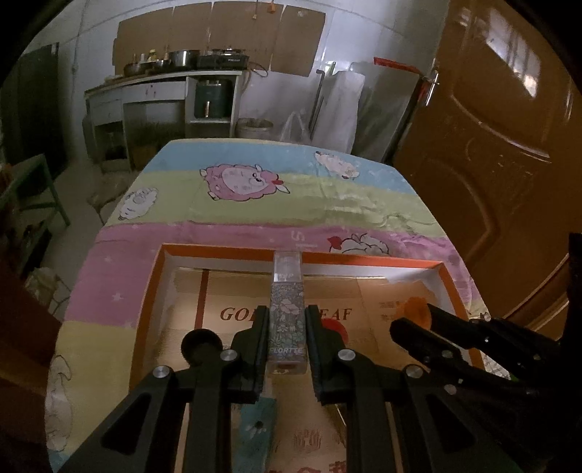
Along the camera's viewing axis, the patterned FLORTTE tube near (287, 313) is 11.4 cm out.
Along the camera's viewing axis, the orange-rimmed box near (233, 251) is 17.9 cm out.
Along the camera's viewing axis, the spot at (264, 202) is 28.0 cm out.
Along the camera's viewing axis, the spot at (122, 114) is 99.0 cm out.
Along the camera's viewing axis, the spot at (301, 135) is 106.1 cm out.
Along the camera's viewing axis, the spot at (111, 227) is 20.3 cm out.
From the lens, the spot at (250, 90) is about 138.1 cm away.
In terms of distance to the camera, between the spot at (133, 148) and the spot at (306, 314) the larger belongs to the spot at (133, 148).
